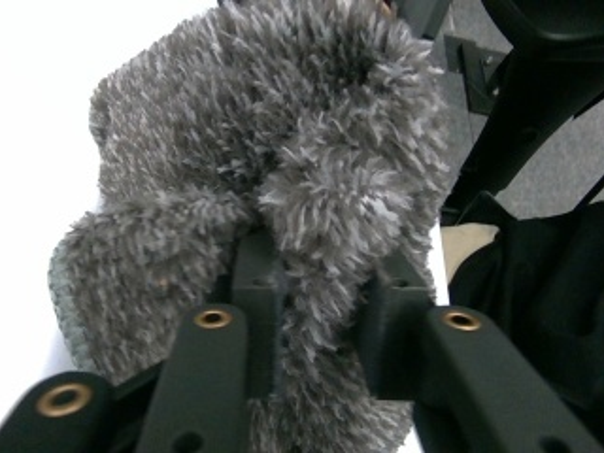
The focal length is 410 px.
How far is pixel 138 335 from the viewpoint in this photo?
101 millimetres

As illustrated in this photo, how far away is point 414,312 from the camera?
0.078 metres

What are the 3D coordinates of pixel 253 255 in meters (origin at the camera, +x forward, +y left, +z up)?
(0.087, 0.010, -0.006)

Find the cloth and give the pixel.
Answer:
(272, 178)

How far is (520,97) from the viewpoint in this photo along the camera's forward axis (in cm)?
37.2

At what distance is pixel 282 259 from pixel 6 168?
17.3 cm

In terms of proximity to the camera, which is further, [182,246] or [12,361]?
[12,361]

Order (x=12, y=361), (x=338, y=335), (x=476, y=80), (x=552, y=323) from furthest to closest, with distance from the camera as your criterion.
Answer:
(x=476, y=80) → (x=552, y=323) → (x=12, y=361) → (x=338, y=335)

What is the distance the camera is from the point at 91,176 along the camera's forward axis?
195mm

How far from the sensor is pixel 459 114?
122.3cm

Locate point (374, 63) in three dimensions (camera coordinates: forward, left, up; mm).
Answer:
(89, -16, 35)

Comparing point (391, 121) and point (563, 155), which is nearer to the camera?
point (391, 121)

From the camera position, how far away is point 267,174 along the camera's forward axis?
0.106 m

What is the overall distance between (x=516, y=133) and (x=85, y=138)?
1.252ft

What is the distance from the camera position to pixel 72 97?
21.2cm

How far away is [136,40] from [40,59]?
0.054 metres

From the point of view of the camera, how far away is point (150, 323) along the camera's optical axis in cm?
10.0
